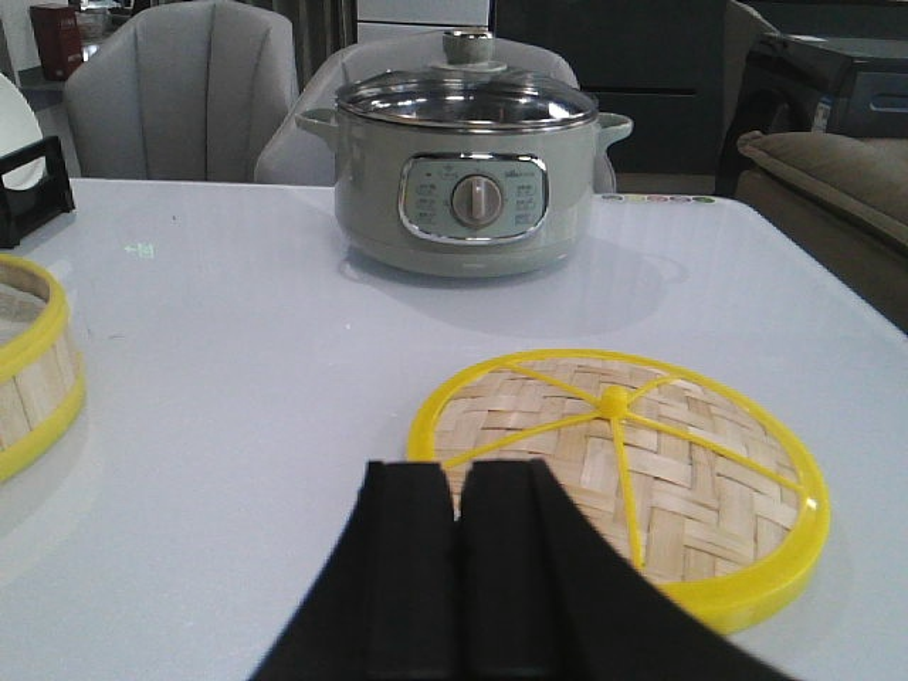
### With the origin at the woven yellow-rimmed lid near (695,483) and x increasing to the right in the image, is the dial's x coordinate positive or negative?
a) positive
b) negative
b

### A mislabeled point sits on the woven yellow-rimmed lid although it was supposed to mark the dial. Is the mistake an offset to the left or right?
a) right
b) left
a

### With focus locked on the woven yellow-rimmed lid, does the dial sit in front of the focus or behind the focus?
a) in front of the focus
b) behind the focus
b

### Would a camera move just long enough to touch the dial be too short to touch the woven yellow-rimmed lid?
a) yes
b) no
b

### In top-left-origin pixel coordinates, would checking whether the y of the woven yellow-rimmed lid is below the y of the dial numerically return true?
a) yes
b) no
b

